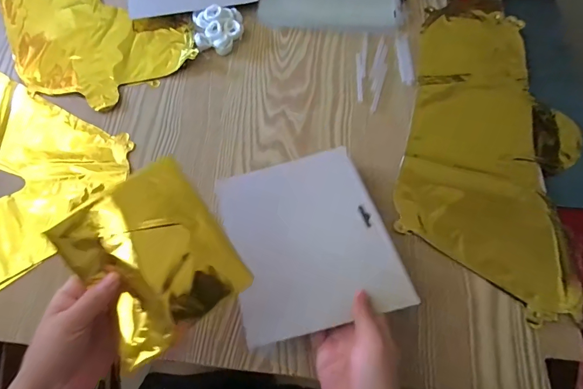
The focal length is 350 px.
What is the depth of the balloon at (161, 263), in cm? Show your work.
Endpoints: (76, 210), (167, 349)
Physical size ~ 14.4 cm
Size in pixels = sqrt((167 - 76)**2 + (349 - 210)**2) = 166 px
Distance = focal length * physical size / size in pixels = 350 * 14.4 / 166 = 30.4 cm
